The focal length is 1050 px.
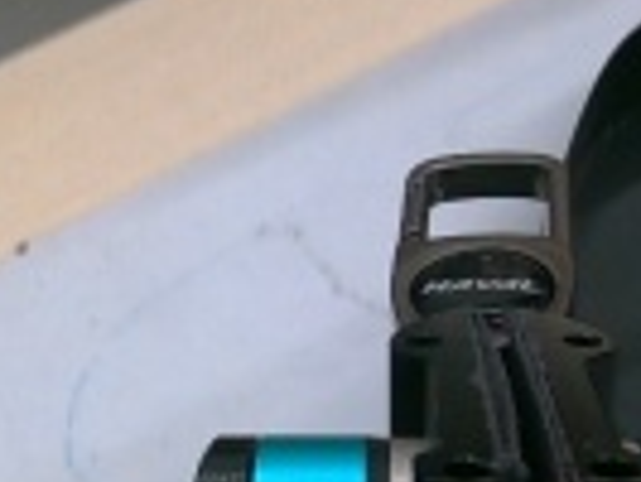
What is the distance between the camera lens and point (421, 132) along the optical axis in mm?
269

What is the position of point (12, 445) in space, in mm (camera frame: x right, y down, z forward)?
(-68, 45, 232)

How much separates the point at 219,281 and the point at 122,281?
0.077 ft

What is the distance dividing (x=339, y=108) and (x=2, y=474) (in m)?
0.12

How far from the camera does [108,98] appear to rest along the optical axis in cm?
31.5

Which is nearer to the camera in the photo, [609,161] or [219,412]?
[219,412]

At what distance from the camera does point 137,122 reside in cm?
30.8

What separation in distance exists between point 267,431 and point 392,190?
0.07 meters

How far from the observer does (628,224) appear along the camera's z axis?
24.4 cm

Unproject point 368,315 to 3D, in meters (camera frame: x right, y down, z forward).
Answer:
(0.011, 0.017, 0.241)

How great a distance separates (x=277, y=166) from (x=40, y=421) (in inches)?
3.35

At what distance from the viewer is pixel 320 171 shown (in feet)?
0.87

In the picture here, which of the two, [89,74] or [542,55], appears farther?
[89,74]

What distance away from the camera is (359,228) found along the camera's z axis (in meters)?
0.26

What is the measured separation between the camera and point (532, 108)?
270 millimetres

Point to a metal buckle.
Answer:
[479, 233]

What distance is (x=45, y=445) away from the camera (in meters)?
0.23
